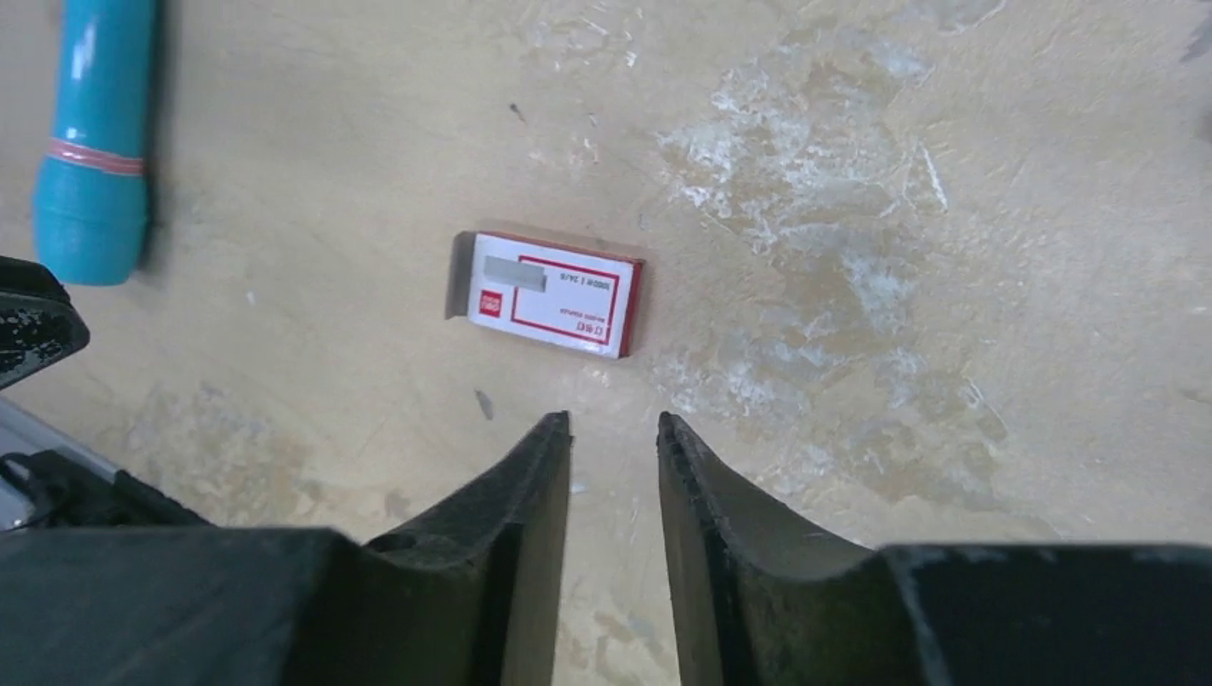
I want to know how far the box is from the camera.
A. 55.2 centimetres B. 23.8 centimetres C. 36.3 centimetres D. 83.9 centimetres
B
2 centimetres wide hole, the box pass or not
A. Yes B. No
B
